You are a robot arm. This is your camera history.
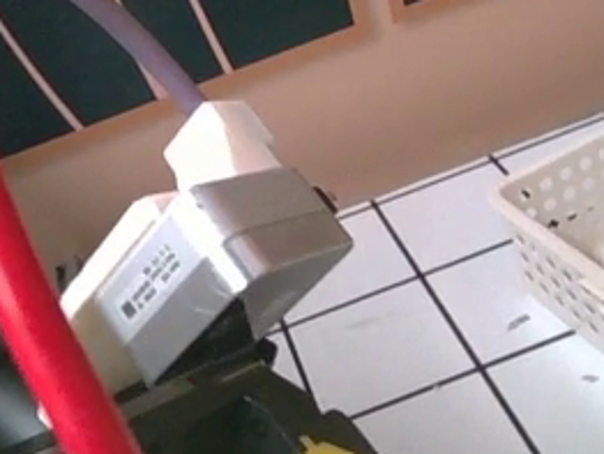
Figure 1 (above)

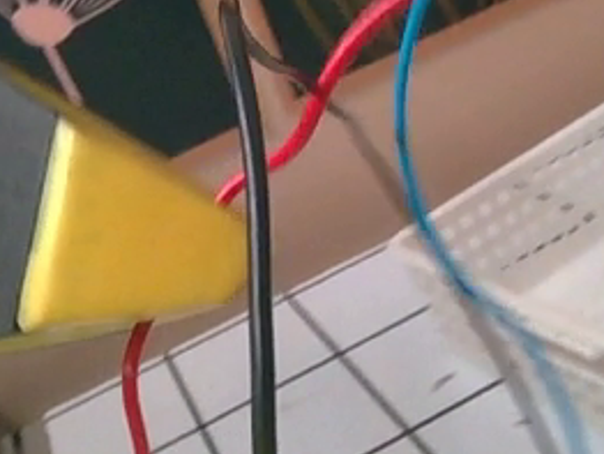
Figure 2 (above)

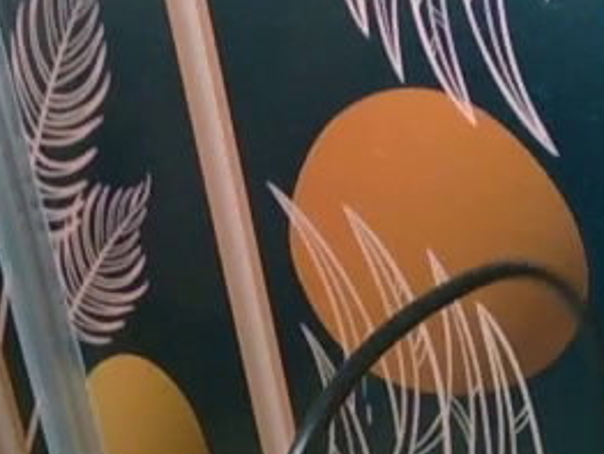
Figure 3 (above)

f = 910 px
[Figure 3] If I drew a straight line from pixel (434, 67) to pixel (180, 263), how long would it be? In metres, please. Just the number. 0.305
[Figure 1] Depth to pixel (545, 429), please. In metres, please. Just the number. 0.503
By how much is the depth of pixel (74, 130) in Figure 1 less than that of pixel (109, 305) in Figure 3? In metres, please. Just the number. 0.165
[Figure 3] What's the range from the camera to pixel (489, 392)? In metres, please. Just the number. 0.659
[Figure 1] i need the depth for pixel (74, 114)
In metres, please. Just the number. 0.699
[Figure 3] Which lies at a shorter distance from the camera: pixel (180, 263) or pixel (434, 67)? pixel (434, 67)
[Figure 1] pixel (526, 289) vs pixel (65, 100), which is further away pixel (65, 100)
